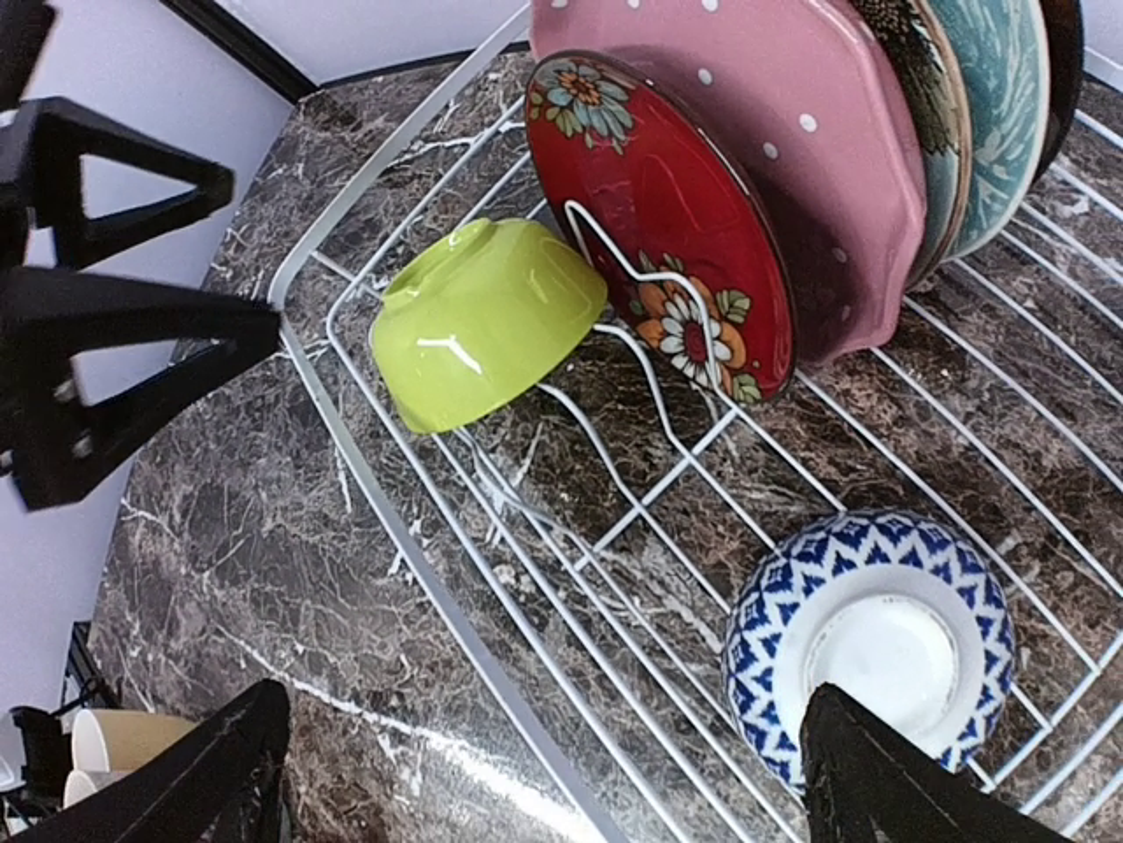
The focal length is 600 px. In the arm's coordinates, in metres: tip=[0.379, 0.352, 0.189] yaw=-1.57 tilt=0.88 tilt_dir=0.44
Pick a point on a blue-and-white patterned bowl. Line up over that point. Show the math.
Blue-and-white patterned bowl: pixel (874, 605)
Spot straight below the gripper: (713, 666)
Offset right in the picture ≈ 0.059 m
Offset up in the picture ≈ 0.018 m
Picture right, in the arm's axes = (cos(yaw), sin(yaw)) = (cos(-1.57), sin(-1.57)) = (0.001, -1.000)
Picture up, in the arm's axes = (-sin(yaw), cos(yaw)) = (1.000, 0.001)
Move = offset right · picture right + offset up · picture up = 0.059 · (0.001, -1.000) + 0.018 · (1.000, 0.001) = (0.018, -0.059) m
New position = tip + move = (0.379, 0.352) + (0.018, -0.059) = (0.397, 0.293) m
Distance to move = √(0.018² + (-0.059)²) = 0.062 m
Lined up to begin with (within 0.02 m)? 0.062 ≥ 0.02, so no
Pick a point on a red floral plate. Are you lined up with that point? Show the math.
Red floral plate: pixel (618, 148)
Spot straight below the gripper: (713, 666)
Offset right in the picture ≈ -0.006 m
Offset up in the picture ≈ 0.191 m
Picture right, in the arm's axes = (cos(yaw), sin(yaw)) = (cos(-1.57), sin(-1.57)) = (0.001, -1.000)
Picture up, in the arm's axes = (-sin(yaw), cos(yaw)) = (1.000, 0.001)
Move = offset right · picture right + offset up · picture up = -0.006 · (0.001, -1.000) + 0.191 · (1.000, 0.001) = (0.191, 0.006) m
New position = tip + move = (0.379, 0.352) + (0.191, 0.006) = (0.570, 0.358) m
Distance to move = √(0.191² + 0.006²) = 0.191 m
Lined up (within 0.02 m)? 0.191 ≥ 0.02, so no
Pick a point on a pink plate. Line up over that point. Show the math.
Pink plate: pixel (790, 78)
Spot straight below the gripper: (713, 666)
Offset right in the picture ≈ 0.063 m
Offset up in the picture ≈ 0.166 m
Picture right, in the arm's axes = (cos(yaw), sin(yaw)) = (cos(-1.57), sin(-1.57)) = (0.001, -1.000)
Picture up, in the arm's axes = (-sin(yaw), cos(yaw)) = (1.000, 0.001)
Move = offset right · picture right + offset up · picture up = 0.063 · (0.001, -1.000) + 0.166 · (1.000, 0.001) = (0.166, -0.063) m
New position = tip + move = (0.379, 0.352) + (0.166, -0.063) = (0.545, 0.289) m
Distance to move = √(0.166² + (-0.063)²) = 0.178 m
Lined up to begin with (within 0.02 m)? 0.178 ≥ 0.02, so no
